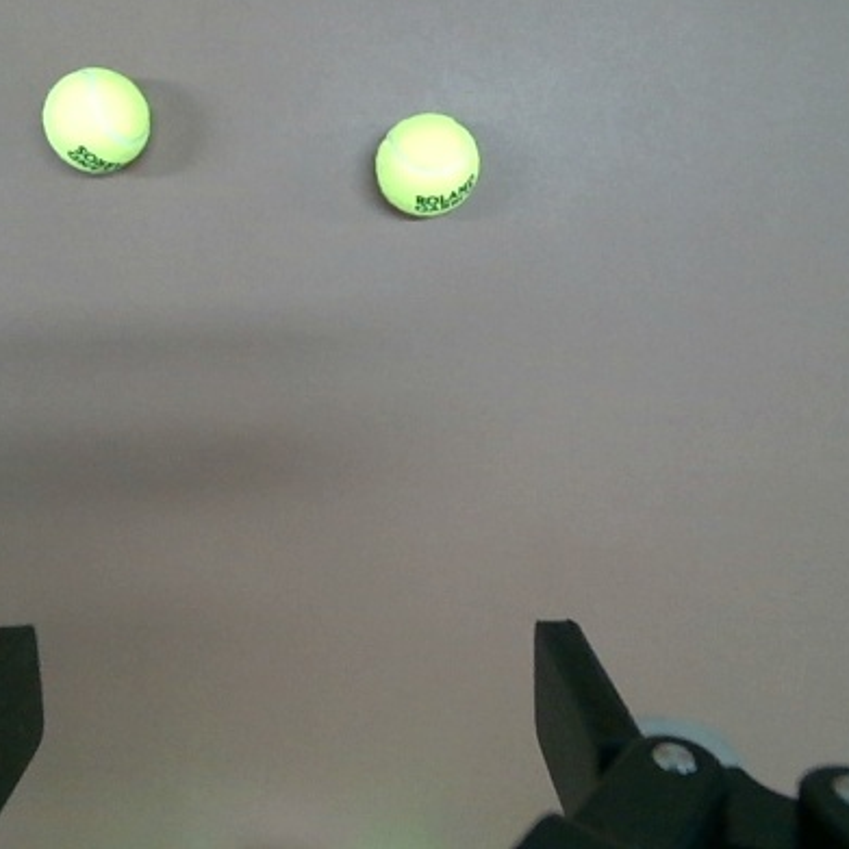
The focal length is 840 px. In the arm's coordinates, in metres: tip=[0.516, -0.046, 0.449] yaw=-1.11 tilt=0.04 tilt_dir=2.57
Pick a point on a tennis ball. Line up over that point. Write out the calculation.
Tennis ball: at (94, 105)
Going straight down, the gripper lands at: (344, 328)
Offset right in the picture ≈ -0.157 m
Offset up in the picture ≈ 0.154 m
Picture right, in the arm's axes = (cos(yaw), sin(yaw)) = (cos(-1.11), sin(-1.11)) = (0.445, -0.896)
Picture up, in the arm's axes = (-sin(yaw), cos(yaw)) = (0.896, 0.445)
Move = offset right × picture right + offset up × picture up = -0.157 × (0.445, -0.896) + 0.154 × (0.896, 0.445) = (0.068, 0.209) m
Target = tip + move = (0.516, -0.046) + (0.068, 0.209) = (0.584, 0.163) m
Length of the move = √(0.068² + 0.209²) = 0.220 m
Lined up before the move (within 0.02 m)? 0.220 ≥ 0.02, so no
